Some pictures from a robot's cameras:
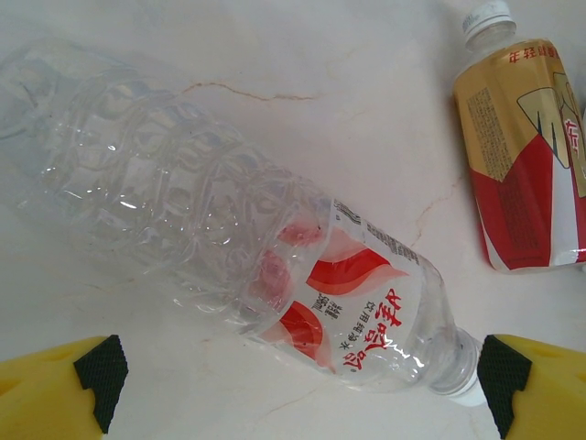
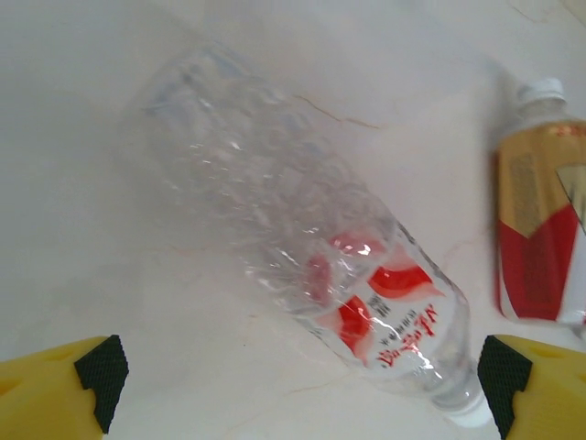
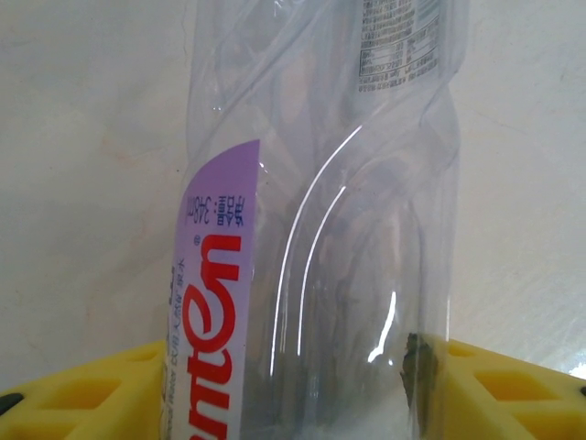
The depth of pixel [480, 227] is 10 centimetres.
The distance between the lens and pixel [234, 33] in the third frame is 11 centimetres.
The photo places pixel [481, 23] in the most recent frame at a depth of 11 centimetres.
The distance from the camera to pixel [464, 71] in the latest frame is 11 centimetres.
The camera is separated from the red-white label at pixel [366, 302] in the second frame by 14 centimetres.
